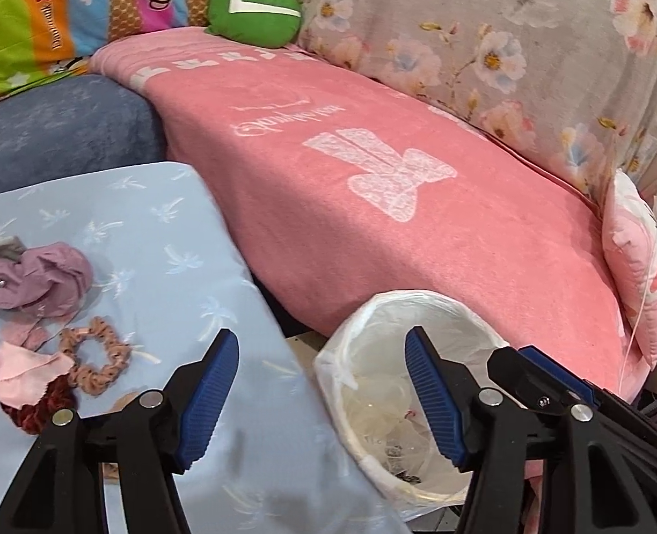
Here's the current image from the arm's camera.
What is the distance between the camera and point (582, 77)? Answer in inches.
22.2 in

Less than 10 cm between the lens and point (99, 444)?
yep

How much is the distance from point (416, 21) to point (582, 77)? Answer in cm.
51.1 cm

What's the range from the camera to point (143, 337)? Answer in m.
0.271 m

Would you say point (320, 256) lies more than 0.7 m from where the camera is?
nope

